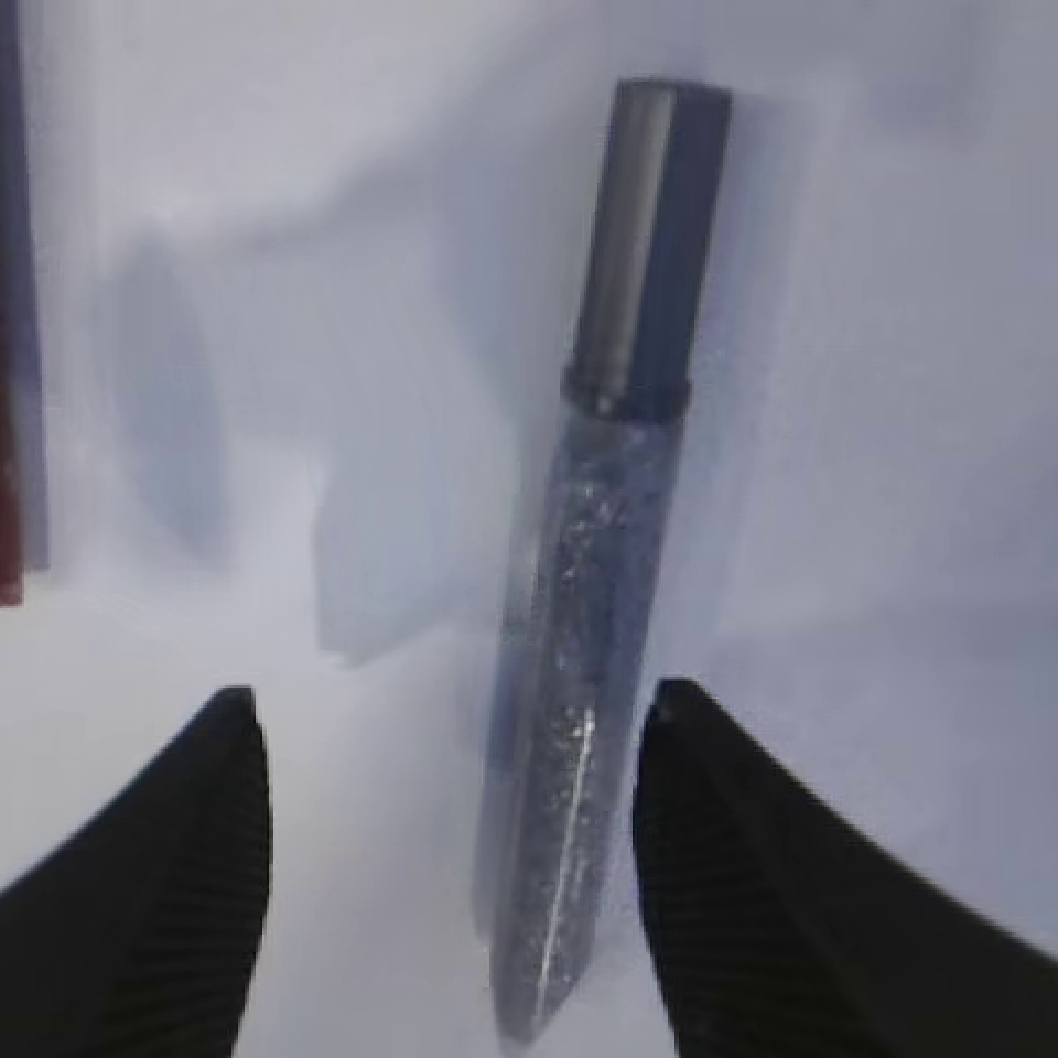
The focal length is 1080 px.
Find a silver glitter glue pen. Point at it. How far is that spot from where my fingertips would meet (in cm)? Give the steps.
Where the fingertips would meet: at (448, 715), depth ≈ 12.1 cm
Silver glitter glue pen: at (627, 373), depth ≈ 11.2 cm
Forward = object depth − fingertip depth = 11.2 − 12.1 = -0.9 cm
Right of the fingertips ≈ 1.9 cm
Down from the fingertips ≈ -3.7 cm
Distance = √(forward² + right² + down²) = √((-0.9)² + 1.9² + (-3.7)²) = 4.3 cm
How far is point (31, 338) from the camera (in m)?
0.13
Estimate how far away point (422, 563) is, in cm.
13.8
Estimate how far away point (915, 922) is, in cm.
7.3
